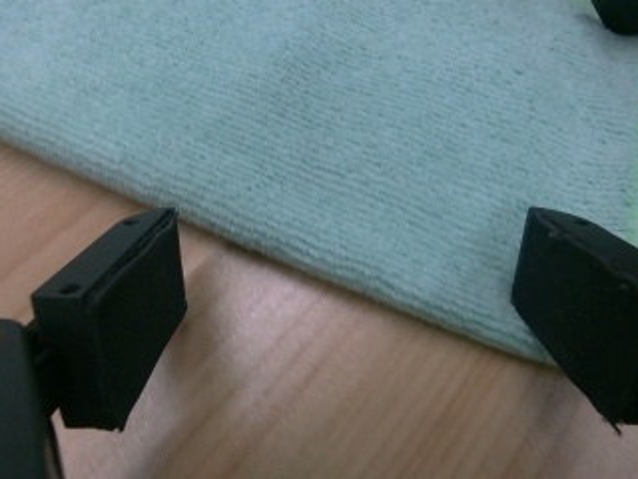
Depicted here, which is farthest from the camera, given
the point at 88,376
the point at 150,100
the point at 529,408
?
the point at 150,100

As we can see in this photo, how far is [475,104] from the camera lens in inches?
4.60

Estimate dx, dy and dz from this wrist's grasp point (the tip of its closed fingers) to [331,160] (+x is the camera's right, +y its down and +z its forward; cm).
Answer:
(-0.3, -1.5, 0.1)

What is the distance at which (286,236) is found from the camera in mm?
101

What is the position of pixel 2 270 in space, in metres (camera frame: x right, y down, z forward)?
(-0.081, 0.008, 0.111)

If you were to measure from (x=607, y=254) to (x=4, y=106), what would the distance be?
0.153m

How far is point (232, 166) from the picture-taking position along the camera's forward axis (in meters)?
0.108

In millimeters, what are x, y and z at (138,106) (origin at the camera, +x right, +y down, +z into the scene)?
(-48, -35, 116)

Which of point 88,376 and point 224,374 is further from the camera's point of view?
point 224,374

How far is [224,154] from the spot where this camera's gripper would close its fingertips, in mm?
34

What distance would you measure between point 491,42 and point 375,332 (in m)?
0.093

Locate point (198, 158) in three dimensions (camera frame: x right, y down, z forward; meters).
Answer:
(-0.030, -0.020, 0.108)

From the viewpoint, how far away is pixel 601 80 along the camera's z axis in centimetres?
12.1

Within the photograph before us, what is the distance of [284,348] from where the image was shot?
102mm

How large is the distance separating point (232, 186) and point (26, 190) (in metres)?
0.062

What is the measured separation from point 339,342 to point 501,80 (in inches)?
3.36

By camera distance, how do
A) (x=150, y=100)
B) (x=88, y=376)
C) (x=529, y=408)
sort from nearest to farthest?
(x=88, y=376) < (x=529, y=408) < (x=150, y=100)

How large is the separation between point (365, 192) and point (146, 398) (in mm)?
69

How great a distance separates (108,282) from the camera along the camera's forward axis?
0.067 metres

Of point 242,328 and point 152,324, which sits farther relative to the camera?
point 242,328

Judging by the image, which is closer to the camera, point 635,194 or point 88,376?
point 88,376

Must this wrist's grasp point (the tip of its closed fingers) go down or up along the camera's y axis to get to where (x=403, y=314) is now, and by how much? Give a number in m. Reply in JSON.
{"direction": "down", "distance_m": 0.022}

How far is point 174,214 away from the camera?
91mm

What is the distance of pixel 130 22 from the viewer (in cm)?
13.2

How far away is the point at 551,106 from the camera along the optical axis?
11.7 centimetres

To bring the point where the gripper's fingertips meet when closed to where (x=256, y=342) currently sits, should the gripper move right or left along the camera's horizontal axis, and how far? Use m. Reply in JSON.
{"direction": "left", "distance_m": 0.021}
